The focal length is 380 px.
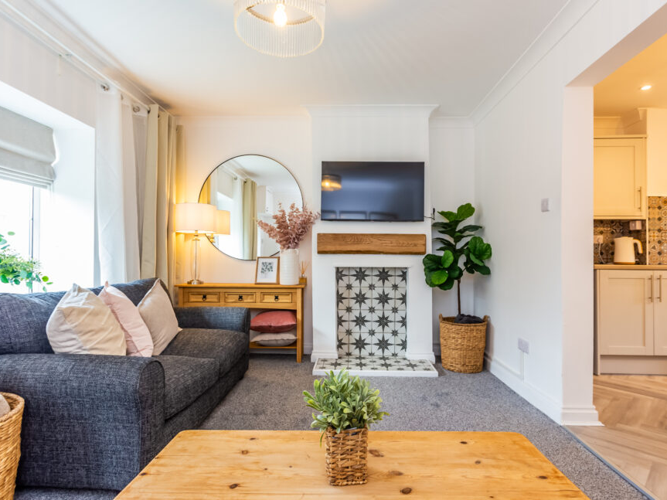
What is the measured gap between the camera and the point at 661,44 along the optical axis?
2.55 m

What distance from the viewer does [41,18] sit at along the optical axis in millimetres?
2290

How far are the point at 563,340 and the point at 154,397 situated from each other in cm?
225

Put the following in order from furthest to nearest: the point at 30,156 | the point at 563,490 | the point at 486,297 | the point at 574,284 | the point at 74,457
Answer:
the point at 486,297 → the point at 30,156 → the point at 574,284 → the point at 74,457 → the point at 563,490

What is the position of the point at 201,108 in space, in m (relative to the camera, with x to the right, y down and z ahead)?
(-1.30, -1.39, 3.81)

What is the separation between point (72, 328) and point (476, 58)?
2.99 m

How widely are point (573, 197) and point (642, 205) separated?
74.1 inches

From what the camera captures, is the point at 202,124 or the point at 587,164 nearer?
the point at 587,164

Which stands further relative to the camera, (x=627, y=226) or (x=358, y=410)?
(x=627, y=226)

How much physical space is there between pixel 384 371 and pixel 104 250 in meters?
2.41

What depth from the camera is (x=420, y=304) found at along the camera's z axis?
367 centimetres

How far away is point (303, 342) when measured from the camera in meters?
3.92

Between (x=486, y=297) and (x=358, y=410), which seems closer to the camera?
(x=358, y=410)

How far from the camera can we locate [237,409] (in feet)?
8.24

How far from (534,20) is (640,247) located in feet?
8.33

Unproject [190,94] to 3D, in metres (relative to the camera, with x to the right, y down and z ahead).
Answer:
(-1.27, -1.39, 3.45)

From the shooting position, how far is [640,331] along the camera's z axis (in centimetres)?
319

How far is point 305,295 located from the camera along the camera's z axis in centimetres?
401

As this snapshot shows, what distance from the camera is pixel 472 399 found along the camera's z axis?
108 inches

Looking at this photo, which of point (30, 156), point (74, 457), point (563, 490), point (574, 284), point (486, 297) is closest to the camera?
point (563, 490)

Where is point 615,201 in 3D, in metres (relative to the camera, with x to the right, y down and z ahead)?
(2.64, -0.46, 3.54)

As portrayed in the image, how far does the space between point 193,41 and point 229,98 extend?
958mm

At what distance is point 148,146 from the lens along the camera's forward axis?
3386mm
